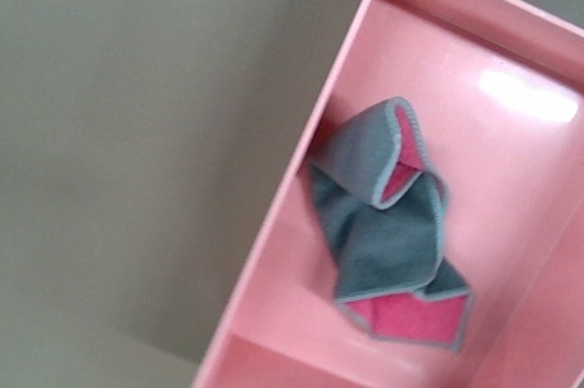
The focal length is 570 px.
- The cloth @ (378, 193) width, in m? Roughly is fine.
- 0.09 meters or so.
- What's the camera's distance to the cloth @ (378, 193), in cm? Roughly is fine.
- The depth is 37 centimeters.
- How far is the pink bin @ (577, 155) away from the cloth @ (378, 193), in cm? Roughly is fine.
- About 18 centimeters.
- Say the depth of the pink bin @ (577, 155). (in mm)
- I'd estimate 429 millimeters.
